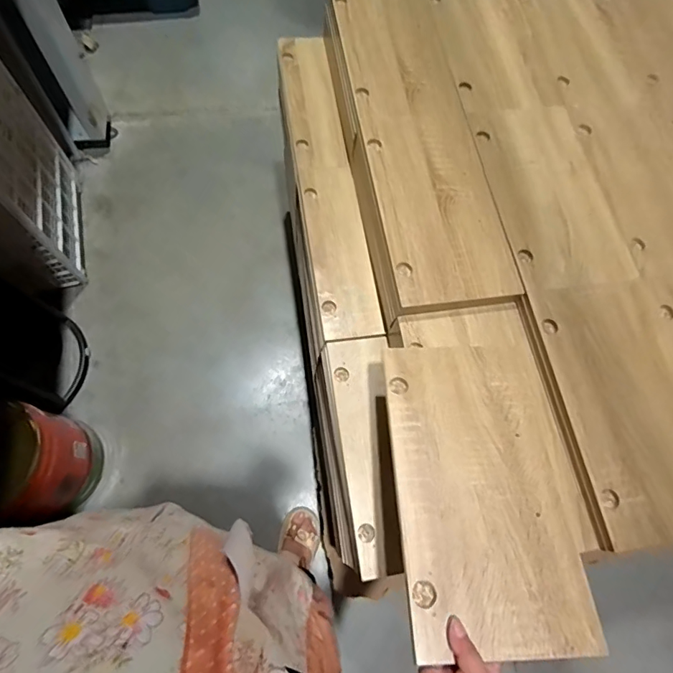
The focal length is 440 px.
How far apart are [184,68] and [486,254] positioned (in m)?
1.785

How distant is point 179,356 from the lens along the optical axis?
135.7 cm

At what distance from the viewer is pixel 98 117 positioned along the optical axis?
58.13 inches

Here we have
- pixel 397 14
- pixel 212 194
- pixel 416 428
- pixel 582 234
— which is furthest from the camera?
pixel 212 194

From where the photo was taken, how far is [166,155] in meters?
1.572

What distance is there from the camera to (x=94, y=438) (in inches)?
46.39

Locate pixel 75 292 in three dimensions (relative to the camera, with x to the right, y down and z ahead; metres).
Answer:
(-0.808, -0.137, 1.357)

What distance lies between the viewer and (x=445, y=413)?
1.892 feet

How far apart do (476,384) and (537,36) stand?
744mm

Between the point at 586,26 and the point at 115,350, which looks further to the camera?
the point at 115,350

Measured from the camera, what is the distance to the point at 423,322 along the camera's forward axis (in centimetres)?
67.5

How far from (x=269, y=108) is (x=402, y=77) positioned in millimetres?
897

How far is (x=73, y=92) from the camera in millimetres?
1437

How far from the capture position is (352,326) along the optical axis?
2.486 ft

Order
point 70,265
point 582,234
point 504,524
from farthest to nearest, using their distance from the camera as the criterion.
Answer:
1. point 70,265
2. point 582,234
3. point 504,524

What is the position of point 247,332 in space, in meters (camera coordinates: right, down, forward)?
(-0.282, -0.013, 1.393)

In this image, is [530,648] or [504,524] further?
[504,524]

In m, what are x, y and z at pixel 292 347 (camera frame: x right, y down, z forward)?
(-0.137, 0.035, 1.360)

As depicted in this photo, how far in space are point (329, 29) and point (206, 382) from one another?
3.162 feet

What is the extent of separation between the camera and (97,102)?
1.531 metres

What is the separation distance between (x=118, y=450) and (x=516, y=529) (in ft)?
3.530

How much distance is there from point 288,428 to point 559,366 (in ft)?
2.672

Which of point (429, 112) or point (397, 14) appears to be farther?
point (397, 14)
